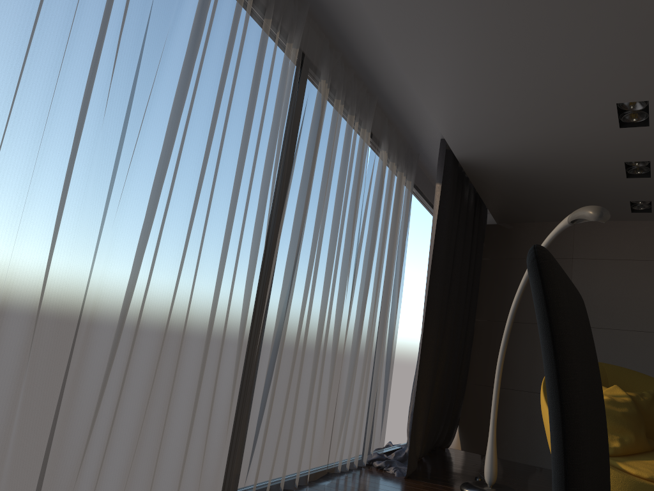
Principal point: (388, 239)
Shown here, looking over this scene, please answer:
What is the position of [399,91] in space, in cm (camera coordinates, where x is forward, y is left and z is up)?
(402, -8, 106)

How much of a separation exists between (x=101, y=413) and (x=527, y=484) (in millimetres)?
3538

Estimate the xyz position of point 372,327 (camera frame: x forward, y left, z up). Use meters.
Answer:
(4.39, 0.13, -0.68)

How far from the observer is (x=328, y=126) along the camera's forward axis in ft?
11.6

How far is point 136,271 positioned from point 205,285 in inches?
18.6

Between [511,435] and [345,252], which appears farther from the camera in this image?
[511,435]

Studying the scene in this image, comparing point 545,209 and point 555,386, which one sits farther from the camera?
point 545,209

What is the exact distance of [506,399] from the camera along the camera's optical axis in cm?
585

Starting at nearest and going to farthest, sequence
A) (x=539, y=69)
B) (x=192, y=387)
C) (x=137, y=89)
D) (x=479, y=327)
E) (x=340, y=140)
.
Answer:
(x=137, y=89), (x=192, y=387), (x=539, y=69), (x=340, y=140), (x=479, y=327)

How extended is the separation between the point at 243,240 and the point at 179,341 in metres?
0.63

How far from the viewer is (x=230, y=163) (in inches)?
103

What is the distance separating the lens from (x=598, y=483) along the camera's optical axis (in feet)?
2.41

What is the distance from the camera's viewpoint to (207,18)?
95.6 inches

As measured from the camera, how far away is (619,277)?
5.59m

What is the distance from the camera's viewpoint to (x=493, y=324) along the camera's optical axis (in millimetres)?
6139

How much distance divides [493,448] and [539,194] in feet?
7.84

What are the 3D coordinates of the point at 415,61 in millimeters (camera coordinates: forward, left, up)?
(3244, -155, 1032)

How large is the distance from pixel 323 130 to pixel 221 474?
203 centimetres

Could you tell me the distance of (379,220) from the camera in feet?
14.6

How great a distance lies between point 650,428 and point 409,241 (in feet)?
8.44

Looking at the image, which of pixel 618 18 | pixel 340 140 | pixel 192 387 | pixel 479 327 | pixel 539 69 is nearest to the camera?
pixel 192 387

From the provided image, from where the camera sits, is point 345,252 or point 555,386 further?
point 345,252

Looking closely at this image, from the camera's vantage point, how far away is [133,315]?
2.11 m
